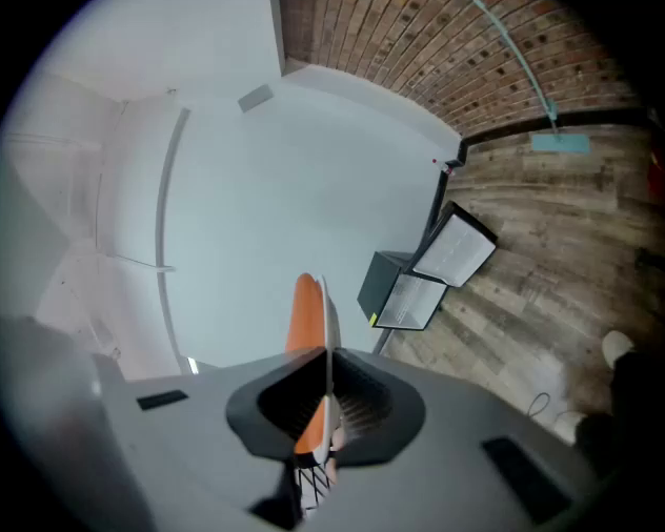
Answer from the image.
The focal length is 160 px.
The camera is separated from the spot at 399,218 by 42.8 inches.
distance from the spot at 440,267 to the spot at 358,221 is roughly 23.2 inches
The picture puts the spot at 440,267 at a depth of 29.6 inches.
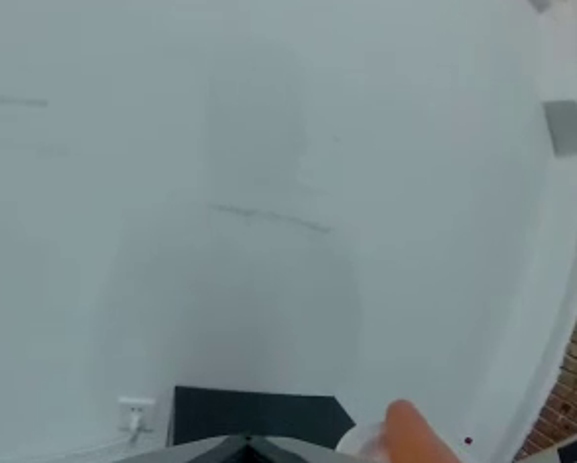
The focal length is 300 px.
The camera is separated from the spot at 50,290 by 18.5 inches.
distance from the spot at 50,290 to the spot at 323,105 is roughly 27.5 inches
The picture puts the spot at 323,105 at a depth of 26.0 inches.
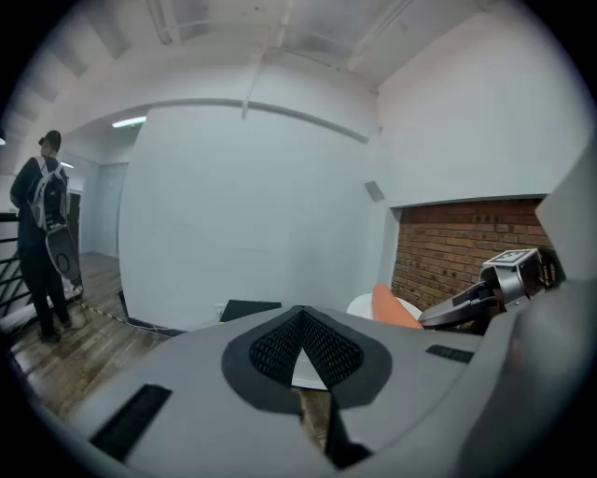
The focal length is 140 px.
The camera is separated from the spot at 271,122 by 39.3 inches.
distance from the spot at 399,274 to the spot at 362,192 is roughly 34.1 inches
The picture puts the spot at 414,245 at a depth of 41.3 inches.
